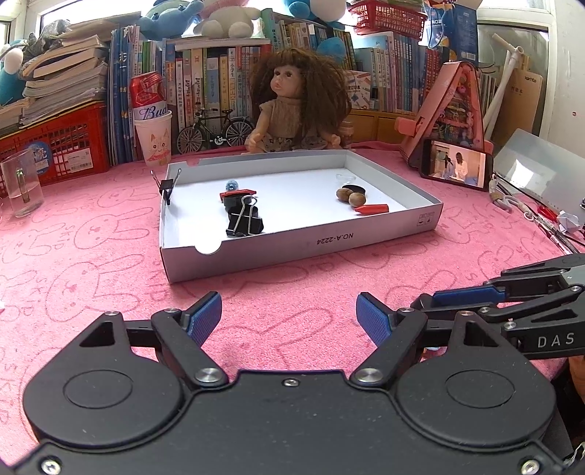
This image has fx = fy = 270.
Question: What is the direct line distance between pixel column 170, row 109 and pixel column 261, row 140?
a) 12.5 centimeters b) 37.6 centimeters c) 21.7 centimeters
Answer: c

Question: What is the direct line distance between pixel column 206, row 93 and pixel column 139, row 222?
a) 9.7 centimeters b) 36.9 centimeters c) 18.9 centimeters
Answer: b

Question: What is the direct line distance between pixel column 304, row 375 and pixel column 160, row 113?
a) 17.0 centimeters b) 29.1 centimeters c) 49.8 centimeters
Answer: c

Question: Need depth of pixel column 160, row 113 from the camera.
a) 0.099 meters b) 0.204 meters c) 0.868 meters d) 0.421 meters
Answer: d

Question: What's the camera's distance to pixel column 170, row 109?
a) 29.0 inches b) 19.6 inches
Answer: b

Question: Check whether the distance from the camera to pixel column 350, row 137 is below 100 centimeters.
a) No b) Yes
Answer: b

